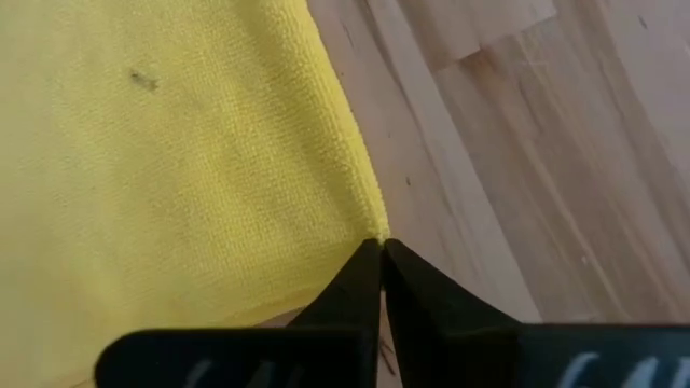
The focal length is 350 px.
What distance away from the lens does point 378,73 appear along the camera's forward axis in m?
0.118

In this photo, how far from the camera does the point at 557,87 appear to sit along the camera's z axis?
0.109m

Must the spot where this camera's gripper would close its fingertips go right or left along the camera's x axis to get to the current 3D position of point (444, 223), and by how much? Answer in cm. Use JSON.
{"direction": "right", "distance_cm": 2.0}

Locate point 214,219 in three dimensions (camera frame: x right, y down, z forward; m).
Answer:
(-0.049, 0.008, 0.124)

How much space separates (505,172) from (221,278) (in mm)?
102

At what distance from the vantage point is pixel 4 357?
0.138 m

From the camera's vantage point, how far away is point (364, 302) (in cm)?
6.6

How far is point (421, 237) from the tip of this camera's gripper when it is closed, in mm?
15

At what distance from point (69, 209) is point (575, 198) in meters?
0.181

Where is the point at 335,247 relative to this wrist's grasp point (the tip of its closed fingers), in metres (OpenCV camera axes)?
(-0.016, -0.002, 0.007)

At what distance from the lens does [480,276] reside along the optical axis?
0.112m

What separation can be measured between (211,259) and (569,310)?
11.9 centimetres

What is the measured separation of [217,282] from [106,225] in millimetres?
51

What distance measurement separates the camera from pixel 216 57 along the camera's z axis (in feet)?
0.403

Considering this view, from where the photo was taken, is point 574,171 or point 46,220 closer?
point 574,171

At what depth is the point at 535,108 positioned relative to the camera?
110 mm

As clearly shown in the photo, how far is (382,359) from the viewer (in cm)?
11.6

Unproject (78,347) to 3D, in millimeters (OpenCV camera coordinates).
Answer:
(-105, 59, 134)

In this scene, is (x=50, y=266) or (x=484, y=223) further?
(x=50, y=266)

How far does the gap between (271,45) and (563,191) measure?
0.106 meters

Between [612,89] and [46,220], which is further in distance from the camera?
[46,220]

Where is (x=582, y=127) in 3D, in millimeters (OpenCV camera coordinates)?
(72, -21, 108)

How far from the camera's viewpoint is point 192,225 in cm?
12.6

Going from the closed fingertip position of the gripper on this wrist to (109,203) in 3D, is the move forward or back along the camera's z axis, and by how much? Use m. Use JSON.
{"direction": "forward", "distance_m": 0.023}
